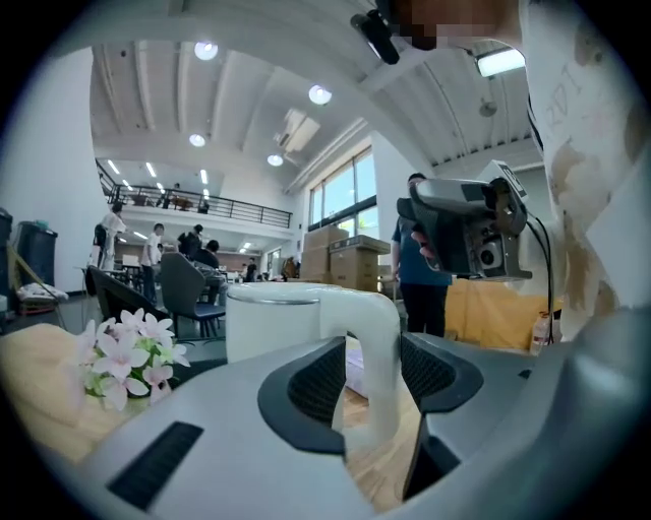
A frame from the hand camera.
Report the depth value at pixel (x=374, y=284). In m, please. Number only. 1.66
What's the extra depth of pixel (x=323, y=256) beyond pixel (x=372, y=124), in m? Number only. 0.88
Pixel (x=437, y=165) — depth, in m? Number only. 1.51
